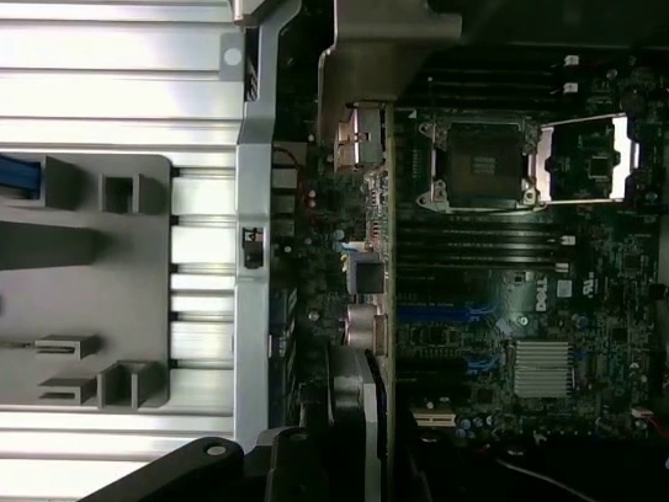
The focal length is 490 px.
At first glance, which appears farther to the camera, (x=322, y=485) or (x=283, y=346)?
(x=283, y=346)

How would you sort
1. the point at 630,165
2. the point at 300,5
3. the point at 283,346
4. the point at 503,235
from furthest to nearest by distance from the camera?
the point at 503,235 → the point at 630,165 → the point at 283,346 → the point at 300,5

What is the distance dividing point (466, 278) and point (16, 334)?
36.9cm

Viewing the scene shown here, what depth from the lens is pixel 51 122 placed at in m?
0.397

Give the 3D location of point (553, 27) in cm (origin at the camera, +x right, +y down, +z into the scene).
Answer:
(15.7, -16.0, 34.8)

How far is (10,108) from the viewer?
396 millimetres

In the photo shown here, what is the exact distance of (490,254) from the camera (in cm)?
38.1

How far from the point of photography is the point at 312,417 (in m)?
0.122

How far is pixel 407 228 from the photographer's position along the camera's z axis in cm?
38.0

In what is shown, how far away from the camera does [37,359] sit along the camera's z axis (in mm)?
393

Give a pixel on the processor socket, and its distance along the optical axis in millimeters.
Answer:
(477, 161), 379 millimeters

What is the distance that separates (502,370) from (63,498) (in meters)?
0.380

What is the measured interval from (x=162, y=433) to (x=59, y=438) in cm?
8.7

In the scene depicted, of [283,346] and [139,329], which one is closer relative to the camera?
[283,346]

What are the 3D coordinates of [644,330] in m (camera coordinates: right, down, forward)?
(0.248, 0.064, 0.386)

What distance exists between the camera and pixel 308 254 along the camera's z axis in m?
0.381

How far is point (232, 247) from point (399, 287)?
14.0cm

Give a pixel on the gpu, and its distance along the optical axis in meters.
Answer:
[370, 276], 0.134 meters

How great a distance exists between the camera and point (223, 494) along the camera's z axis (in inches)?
3.73
